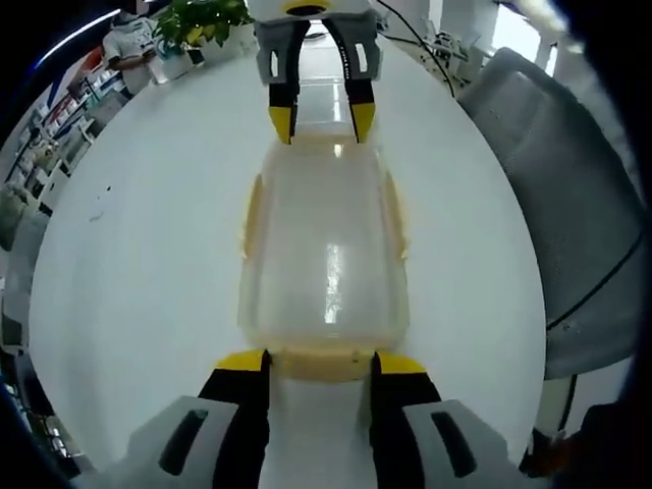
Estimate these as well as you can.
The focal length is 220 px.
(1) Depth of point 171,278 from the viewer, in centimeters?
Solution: 15.1 centimeters
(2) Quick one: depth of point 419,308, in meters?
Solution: 0.135 meters
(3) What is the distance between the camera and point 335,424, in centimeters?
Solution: 10.7 centimeters
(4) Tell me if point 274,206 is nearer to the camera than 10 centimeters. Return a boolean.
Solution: false
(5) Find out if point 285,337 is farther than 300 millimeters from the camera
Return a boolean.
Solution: false
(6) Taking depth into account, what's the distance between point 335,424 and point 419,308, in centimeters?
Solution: 9.8 centimeters
